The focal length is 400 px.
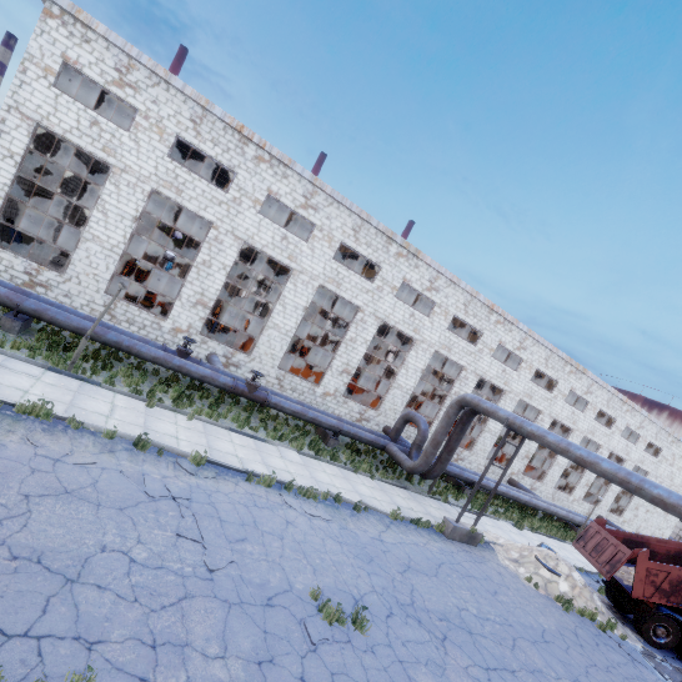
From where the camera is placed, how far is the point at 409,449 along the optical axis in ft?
73.0

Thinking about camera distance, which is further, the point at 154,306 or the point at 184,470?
the point at 154,306

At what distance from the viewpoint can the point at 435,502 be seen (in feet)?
62.1

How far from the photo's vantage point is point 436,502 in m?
19.0

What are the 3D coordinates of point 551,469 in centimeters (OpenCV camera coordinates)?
(1726, 1063, 3333)

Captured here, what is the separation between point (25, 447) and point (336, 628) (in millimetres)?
7208

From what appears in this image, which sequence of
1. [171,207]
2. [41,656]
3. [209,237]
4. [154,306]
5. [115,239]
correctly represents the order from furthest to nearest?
[171,207] > [154,306] > [209,237] > [115,239] > [41,656]

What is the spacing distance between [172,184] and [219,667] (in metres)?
17.9

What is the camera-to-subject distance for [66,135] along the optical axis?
15.9 m

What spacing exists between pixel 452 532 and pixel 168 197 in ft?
60.6

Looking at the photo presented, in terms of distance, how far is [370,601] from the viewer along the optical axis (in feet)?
28.8

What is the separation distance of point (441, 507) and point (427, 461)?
2.70 metres

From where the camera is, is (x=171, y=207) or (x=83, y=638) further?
(x=171, y=207)

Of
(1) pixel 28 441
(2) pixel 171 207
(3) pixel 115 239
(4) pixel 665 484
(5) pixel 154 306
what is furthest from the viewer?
(4) pixel 665 484

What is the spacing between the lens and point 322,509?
12082mm

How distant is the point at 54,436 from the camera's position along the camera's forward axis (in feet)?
28.3

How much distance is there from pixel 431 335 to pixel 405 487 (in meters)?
10.3

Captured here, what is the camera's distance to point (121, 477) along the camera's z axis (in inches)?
333

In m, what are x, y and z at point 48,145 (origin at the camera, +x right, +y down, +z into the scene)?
(-14.90, -9.88, 20.10)

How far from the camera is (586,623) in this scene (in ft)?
45.8

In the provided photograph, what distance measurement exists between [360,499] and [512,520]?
13.2 meters

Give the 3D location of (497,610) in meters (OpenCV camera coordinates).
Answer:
(4.57, 7.89, 11.53)
